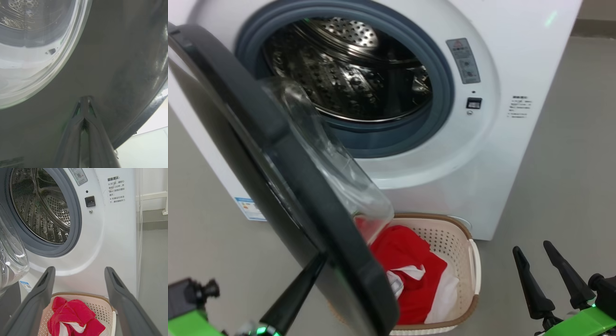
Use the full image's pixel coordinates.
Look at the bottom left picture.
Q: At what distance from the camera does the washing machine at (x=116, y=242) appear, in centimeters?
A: That's 31.3 centimeters.
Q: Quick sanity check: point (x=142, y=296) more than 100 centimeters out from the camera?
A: nope
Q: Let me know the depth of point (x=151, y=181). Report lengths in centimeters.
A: Somewhere near 93.8 centimeters.
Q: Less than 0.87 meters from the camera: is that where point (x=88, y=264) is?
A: yep
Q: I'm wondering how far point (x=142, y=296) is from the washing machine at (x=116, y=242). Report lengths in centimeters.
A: 38.3 centimeters or so.
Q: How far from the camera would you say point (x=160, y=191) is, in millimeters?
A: Maybe 958 millimeters.
